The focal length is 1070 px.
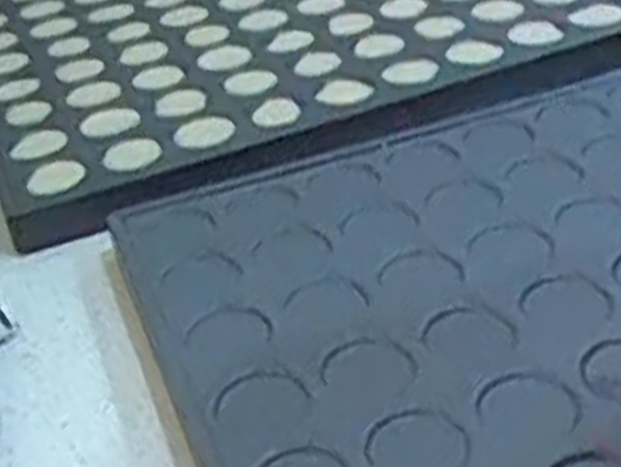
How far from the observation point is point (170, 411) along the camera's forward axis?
0.429 m

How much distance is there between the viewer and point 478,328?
1.362 feet

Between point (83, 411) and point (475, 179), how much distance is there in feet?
0.680

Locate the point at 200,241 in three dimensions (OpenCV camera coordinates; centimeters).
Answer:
(-5.0, 0.4, 49.2)

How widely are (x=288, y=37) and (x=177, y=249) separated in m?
0.221

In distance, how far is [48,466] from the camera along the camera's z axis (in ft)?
1.366

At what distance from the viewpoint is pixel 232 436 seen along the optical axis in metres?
0.385

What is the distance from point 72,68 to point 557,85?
11.41 inches

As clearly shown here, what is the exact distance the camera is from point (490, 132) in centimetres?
53.9

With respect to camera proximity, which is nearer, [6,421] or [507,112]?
[6,421]

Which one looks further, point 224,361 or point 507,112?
point 507,112

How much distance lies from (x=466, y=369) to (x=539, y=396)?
2.9cm

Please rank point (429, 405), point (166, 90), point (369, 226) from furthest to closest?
point (166, 90) > point (369, 226) > point (429, 405)

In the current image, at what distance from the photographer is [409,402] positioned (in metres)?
0.386

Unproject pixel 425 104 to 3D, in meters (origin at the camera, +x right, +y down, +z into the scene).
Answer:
(0.062, -0.070, 0.576)

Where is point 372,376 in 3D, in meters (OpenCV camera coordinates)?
(0.023, 0.053, 0.402)

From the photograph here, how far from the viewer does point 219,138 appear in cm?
56.6

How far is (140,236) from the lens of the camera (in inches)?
19.59

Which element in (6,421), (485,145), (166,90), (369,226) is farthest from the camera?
(166,90)

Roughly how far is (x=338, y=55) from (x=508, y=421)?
311mm

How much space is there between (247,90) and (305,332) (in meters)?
0.218

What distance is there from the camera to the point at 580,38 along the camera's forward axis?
0.610m

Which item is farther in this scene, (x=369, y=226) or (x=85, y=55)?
(x=85, y=55)
